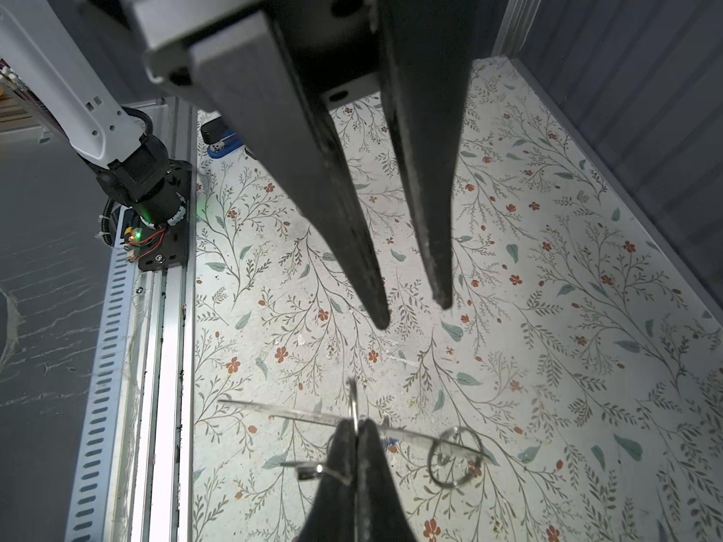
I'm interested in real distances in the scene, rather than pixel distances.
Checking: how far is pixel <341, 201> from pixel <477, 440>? 37.9 cm
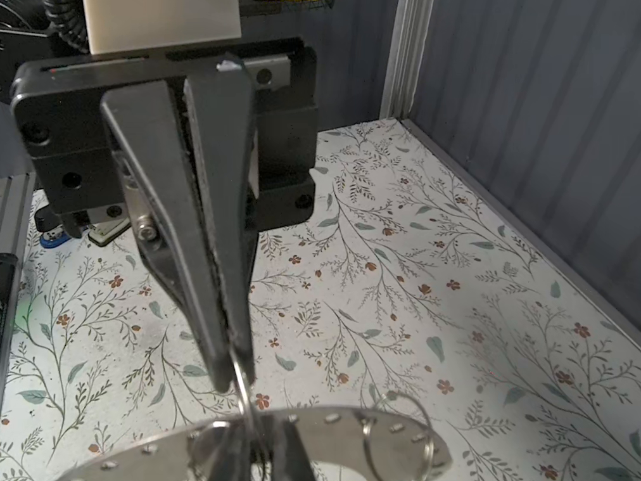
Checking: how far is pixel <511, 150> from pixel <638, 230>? 20.3 cm
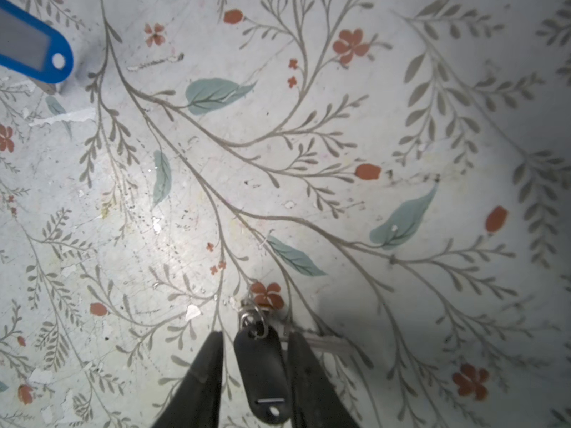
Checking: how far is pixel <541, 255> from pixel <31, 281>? 24.3 cm
